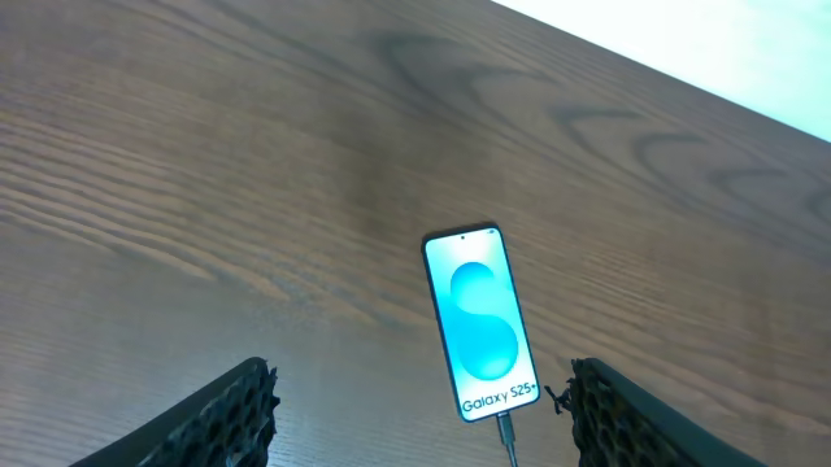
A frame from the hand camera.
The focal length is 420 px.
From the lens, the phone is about 361 millimetres away.
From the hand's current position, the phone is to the right.
